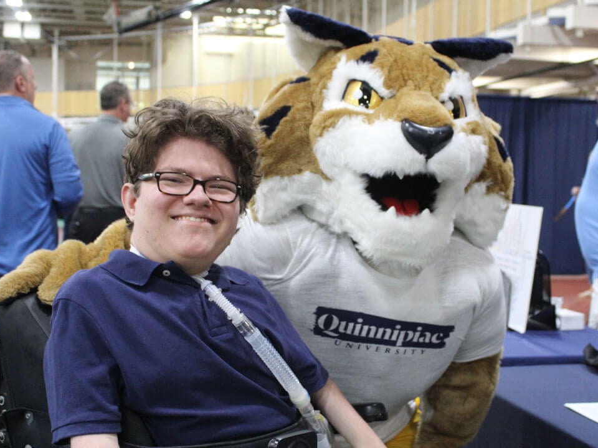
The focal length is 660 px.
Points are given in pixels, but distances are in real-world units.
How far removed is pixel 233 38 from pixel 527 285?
31.5ft

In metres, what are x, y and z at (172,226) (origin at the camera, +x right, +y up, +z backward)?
(-0.21, 0.00, -1.09)

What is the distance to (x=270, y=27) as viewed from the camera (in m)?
10.5

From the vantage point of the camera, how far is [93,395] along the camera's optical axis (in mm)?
956

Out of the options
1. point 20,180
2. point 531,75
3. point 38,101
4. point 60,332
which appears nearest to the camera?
point 60,332

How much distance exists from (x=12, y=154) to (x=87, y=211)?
110cm

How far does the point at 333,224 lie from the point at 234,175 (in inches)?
12.3

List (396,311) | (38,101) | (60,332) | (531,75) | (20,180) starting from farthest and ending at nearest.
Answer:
(38,101), (531,75), (20,180), (396,311), (60,332)

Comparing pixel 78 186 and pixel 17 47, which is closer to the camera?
pixel 78 186

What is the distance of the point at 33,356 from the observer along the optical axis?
1.17 m

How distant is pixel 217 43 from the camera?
1129 cm

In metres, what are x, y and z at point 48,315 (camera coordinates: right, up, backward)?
(-0.45, -0.16, -1.20)

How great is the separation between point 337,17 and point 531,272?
26.7ft

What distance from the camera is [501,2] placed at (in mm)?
6570

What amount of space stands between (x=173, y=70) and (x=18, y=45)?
3.95m

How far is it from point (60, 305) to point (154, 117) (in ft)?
1.13

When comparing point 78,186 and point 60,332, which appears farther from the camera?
point 78,186

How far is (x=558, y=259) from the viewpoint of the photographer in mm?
8417

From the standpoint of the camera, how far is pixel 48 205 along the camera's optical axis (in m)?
2.65

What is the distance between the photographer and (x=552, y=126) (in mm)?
7471

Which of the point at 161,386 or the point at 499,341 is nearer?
the point at 161,386

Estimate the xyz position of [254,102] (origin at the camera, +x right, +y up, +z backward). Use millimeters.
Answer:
(-707, 1925, -10567)

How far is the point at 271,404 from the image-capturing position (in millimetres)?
1127
